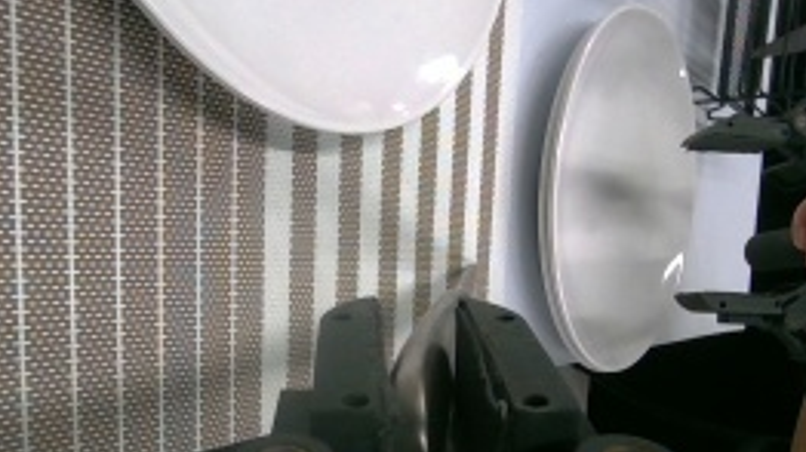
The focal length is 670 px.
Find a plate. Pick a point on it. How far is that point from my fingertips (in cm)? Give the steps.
Where the fingertips would meet: pixel (410, 358), depth ≈ 11.4 cm
Plate: pixel (619, 173), depth ≈ 40.1 cm
Forward = object depth - fingertip depth = 40.1 - 11.4 = 28.7 cm
Right of the fingertips ≈ 15.1 cm
Down from the fingertips ≈ -9.2 cm
Distance = sqrt(forward^2 + right^2 + down^2) = sqrt(28.7^2 + 15.1^2 + (-9.2)^2) = 33.7 cm
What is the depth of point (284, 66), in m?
0.200
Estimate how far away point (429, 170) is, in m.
0.276
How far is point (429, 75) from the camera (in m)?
0.244
